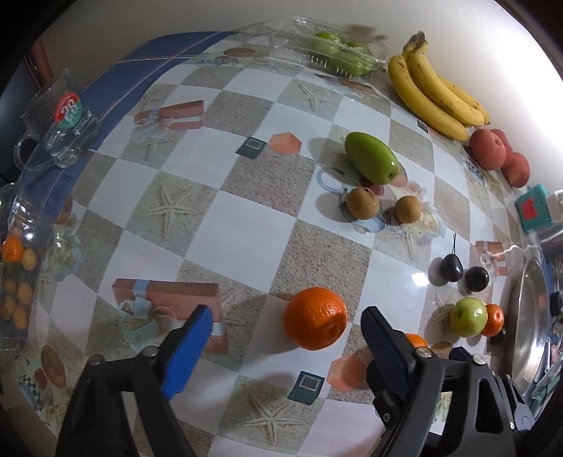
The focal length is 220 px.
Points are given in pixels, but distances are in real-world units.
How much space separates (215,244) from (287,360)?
97 mm

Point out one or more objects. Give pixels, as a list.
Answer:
- glass mug [63,127]

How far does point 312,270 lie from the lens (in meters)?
0.156

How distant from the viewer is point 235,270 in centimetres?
14.9

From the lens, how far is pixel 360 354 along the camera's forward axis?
0.467 feet

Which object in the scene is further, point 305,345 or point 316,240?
point 316,240

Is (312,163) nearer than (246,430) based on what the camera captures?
No

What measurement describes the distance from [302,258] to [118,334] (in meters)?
0.160

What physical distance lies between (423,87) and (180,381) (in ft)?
1.308

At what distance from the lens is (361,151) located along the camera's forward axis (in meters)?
0.162

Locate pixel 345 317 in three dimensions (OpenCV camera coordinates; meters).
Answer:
(0.036, 0.042, 0.121)

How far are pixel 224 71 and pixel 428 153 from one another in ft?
0.930

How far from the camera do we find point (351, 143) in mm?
167

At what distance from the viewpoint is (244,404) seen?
0.123 m

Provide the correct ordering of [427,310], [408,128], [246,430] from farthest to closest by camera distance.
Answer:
1. [408,128]
2. [427,310]
3. [246,430]

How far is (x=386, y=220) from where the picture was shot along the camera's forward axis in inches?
6.95

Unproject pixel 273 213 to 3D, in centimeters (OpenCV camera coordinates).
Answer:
(-0.9, -2.6, 16.5)

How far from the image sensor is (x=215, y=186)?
0.165 m
